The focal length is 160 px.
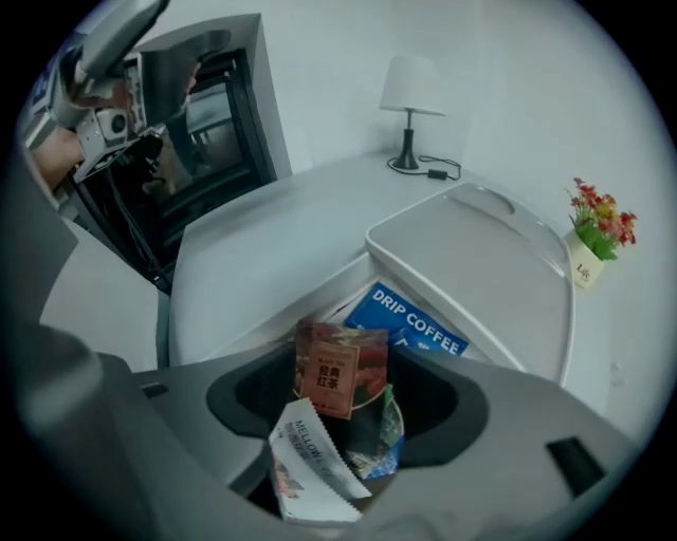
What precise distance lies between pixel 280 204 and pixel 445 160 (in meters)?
0.727

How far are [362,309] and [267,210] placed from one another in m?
0.357

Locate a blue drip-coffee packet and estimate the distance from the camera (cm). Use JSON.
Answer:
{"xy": [418, 317], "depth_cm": 12.6}

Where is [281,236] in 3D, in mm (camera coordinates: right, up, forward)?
(-112, 61, 291)

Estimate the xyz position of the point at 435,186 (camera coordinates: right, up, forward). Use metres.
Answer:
(0.271, 0.233, 0.385)

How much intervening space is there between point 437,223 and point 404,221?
0.034 meters

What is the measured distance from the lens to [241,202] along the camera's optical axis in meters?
0.439

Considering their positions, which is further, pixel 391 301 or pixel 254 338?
pixel 391 301

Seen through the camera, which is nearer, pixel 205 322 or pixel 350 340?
pixel 350 340

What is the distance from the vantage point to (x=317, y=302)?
13.5cm

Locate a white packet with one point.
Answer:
(303, 466)

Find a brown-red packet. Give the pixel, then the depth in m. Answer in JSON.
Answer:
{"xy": [341, 370], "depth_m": 0.103}

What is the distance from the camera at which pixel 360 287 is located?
0.522 ft

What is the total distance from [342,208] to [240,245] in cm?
22.6

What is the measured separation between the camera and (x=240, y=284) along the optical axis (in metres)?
0.224

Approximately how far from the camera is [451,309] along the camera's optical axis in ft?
0.289

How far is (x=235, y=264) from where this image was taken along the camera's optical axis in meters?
0.255

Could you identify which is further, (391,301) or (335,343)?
(391,301)

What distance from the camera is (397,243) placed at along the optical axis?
0.414ft

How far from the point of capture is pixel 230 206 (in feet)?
1.422
